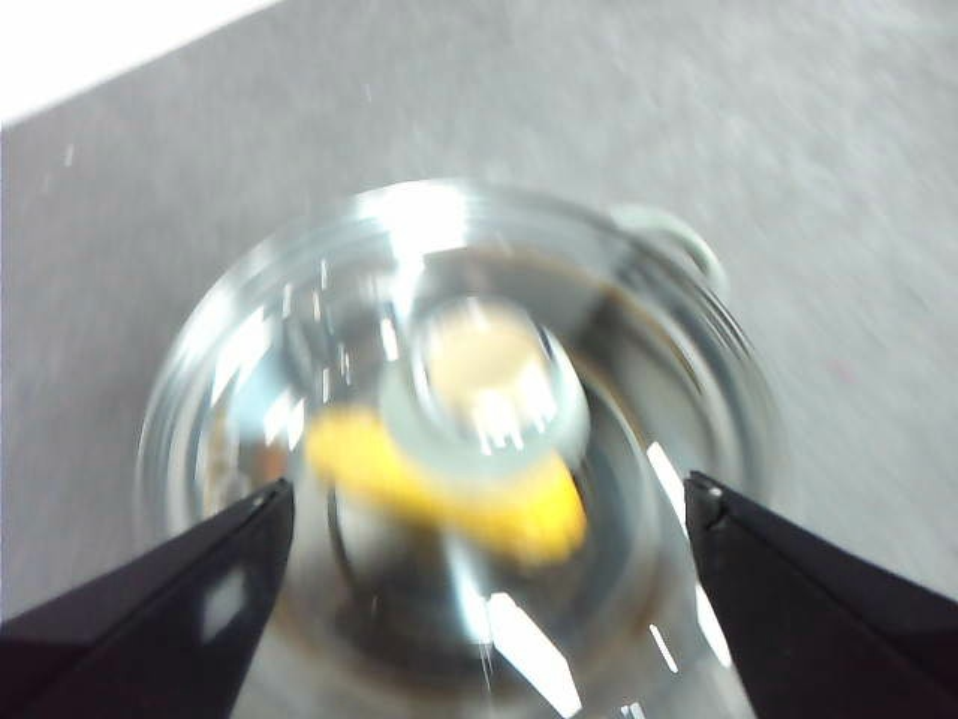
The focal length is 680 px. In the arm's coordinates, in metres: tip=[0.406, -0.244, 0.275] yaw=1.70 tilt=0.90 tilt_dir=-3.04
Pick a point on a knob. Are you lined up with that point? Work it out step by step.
Knob: pixel (482, 393)
Where the gripper would land if lowered vertically: (475, 650)
Error right in the picture ~ 0.000 m
Error up in the picture ~ 0.054 m
Picture right, in the arm's axes = (cos(yaw), sin(yaw)) = (cos(1.70), sin(1.70)) = (-0.129, 0.992)
Picture up, in the arm's axes = (-sin(yaw), cos(yaw)) = (-0.992, -0.129)
Move = error right * picture right + error up * picture up = 0.000 * (-0.129, 0.992) + 0.054 * (-0.992, -0.129) = (-0.054, -0.007) m
Goal = tip + move = (0.406, -0.244) + (-0.054, -0.007) = (0.352, -0.251) m
Distance to move = sqrt((-0.054)**2 + (-0.007)**2) = 0.054 m
Lined up (within 0.02 m)? 0.054 >= 0.02, so no
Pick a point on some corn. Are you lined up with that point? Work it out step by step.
Corn: pixel (451, 487)
Where the gripper would land if lowered vertically: (475, 650)
Error right in the picture ~ -0.010 m
Error up in the picture ~ 0.036 m
Picture right, in the arm's axes = (cos(yaw), sin(yaw)) = (cos(1.70), sin(1.70)) = (-0.129, 0.992)
Picture up, in the arm's axes = (-sin(yaw), cos(yaw)) = (-0.992, -0.129)
Move = error right * picture right + error up * picture up = -0.010 * (-0.129, 0.992) + 0.036 * (-0.992, -0.129) = (-0.034, -0.015) m
Goal = tip + move = (0.406, -0.244) + (-0.034, -0.015) = (0.372, -0.259) m
Distance to move = sqrt((-0.034)**2 + (-0.015)**2) = 0.037 m
Lined up (within 0.02 m)? 0.037 >= 0.02, so no
